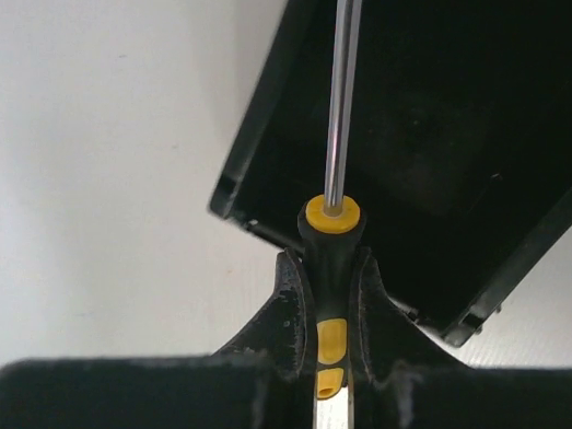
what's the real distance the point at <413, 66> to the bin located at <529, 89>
About 0.054 m
